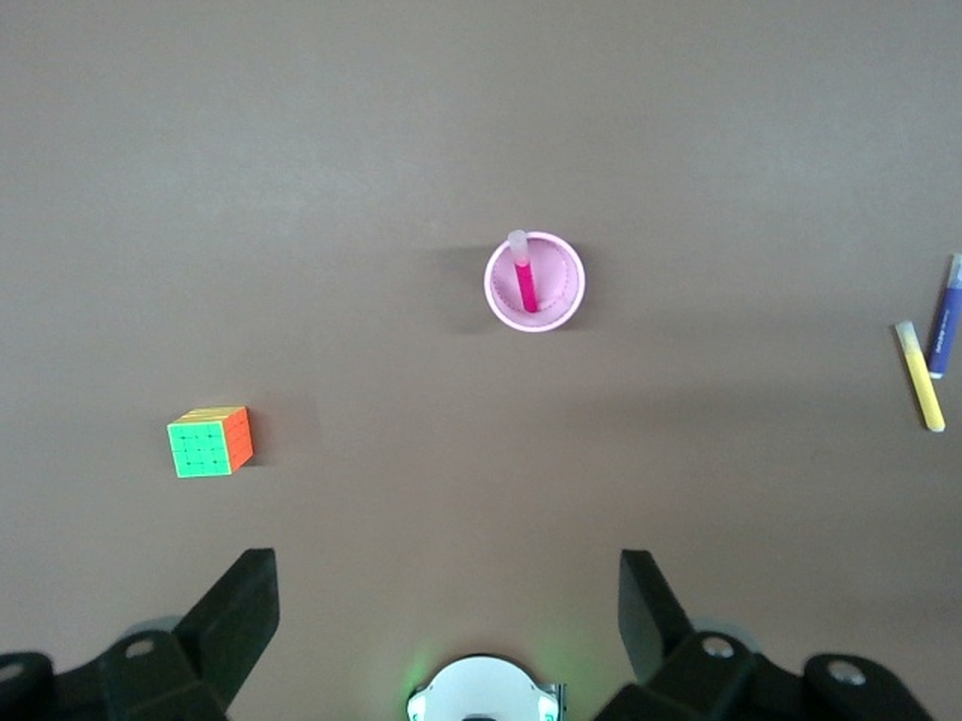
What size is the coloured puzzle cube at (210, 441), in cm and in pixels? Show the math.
Actual span ≈ 7.1 cm
Edges: (207, 409), (214, 475)
Apparent span = √((214 − 207)² + (475 − 409)²) = 66 px
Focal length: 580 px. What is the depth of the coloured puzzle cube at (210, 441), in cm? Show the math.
Distance from the camera = focal length × actual span / apparent span = 580 × 7.1 / 66 = 62.4 cm
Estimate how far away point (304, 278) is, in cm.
62.7
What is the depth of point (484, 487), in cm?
67.1
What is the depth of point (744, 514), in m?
0.668
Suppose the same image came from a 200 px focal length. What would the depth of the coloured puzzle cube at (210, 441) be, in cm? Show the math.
Distance from the camera = focal length × actual span / apparent span = 200 × 7.1 / 66 = 21.5 cm
